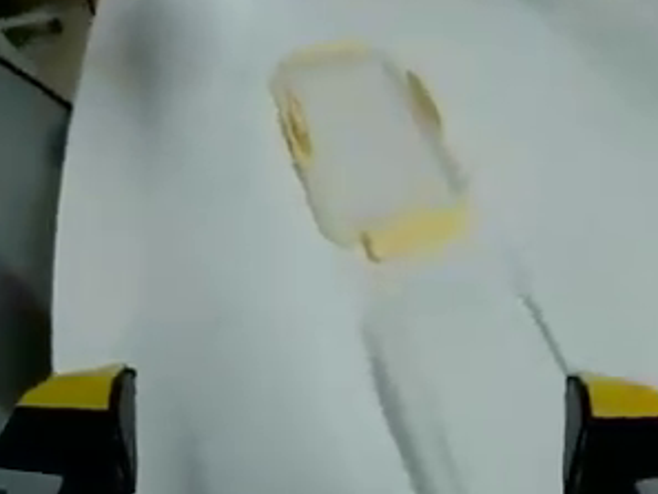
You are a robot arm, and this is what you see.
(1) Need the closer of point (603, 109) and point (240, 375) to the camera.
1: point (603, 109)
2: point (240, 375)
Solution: 2
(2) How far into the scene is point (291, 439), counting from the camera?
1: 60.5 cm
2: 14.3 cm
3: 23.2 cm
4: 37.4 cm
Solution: 3
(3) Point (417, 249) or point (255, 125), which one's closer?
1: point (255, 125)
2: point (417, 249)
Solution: 2
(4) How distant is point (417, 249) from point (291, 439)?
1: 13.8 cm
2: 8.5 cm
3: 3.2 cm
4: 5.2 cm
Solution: 1
